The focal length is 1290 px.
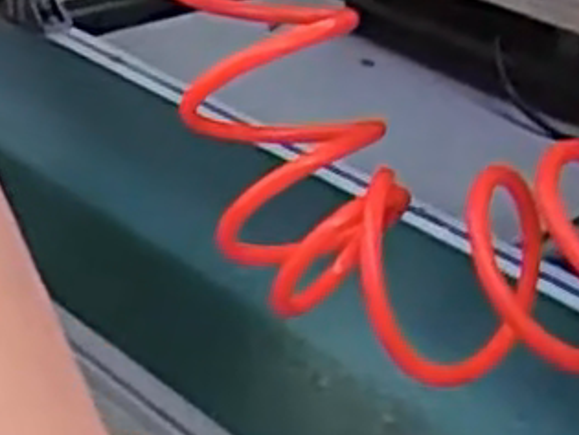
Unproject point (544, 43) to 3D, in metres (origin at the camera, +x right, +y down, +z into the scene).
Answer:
(0.265, -0.181, 1.333)

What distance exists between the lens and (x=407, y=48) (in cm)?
141.2

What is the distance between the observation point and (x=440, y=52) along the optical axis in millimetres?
1397

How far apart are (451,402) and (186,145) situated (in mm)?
431

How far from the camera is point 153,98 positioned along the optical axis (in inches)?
50.84

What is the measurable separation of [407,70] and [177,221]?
0.390 m

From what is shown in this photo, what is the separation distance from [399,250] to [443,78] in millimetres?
390

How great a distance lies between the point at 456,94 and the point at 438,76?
1.13 inches

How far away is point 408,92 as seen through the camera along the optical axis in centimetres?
145.1

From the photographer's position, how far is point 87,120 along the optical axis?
1.321m

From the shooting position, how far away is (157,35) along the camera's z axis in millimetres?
1425

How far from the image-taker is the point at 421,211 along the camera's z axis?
109.8 centimetres

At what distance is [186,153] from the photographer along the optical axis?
1.201 m

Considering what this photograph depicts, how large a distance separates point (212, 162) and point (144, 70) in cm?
22.7

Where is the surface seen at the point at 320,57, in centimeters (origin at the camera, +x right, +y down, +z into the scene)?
(3.5, -18.1, 145.3)

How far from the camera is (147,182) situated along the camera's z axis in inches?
47.88

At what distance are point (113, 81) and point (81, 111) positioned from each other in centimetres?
4.7

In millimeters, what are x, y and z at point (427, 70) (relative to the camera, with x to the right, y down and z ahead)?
(153, -163, 1426)
